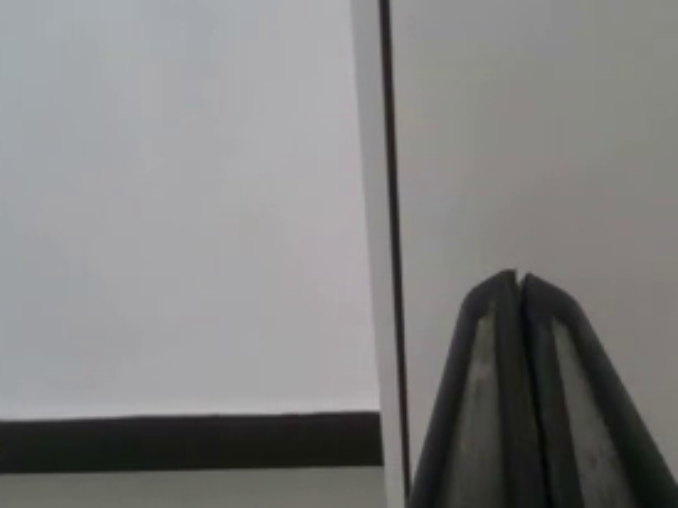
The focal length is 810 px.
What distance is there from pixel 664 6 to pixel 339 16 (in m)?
0.303

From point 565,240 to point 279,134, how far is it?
31.4 centimetres

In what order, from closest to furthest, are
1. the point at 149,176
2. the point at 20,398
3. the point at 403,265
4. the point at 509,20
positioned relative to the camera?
the point at 509,20, the point at 403,265, the point at 149,176, the point at 20,398

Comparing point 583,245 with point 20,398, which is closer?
point 583,245

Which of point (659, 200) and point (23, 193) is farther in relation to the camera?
point (23, 193)

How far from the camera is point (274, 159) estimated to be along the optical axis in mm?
584

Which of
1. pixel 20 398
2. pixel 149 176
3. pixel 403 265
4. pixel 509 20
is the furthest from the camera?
pixel 20 398

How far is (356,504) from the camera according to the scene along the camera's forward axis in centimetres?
70.7

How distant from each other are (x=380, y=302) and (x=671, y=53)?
0.135m

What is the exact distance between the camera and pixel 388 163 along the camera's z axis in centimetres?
27.7

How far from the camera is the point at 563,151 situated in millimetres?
275

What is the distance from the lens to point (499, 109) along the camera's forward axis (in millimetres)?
267

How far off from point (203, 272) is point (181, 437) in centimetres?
17.6

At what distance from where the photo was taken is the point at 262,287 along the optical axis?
0.646 m

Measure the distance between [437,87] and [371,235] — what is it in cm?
5.9

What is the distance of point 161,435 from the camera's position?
0.730 m

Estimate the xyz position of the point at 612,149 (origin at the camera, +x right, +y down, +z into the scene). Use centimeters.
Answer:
(9.4, -3.6, 27.4)

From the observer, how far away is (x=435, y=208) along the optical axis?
0.288 meters

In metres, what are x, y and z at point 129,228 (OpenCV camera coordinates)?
(-0.151, -0.017, 0.626)

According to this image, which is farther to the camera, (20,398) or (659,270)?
(20,398)

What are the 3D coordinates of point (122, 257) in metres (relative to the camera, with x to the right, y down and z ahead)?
(-0.160, 0.005, 0.641)

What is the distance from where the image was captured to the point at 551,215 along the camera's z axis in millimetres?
289

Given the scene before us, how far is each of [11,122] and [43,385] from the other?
0.240m
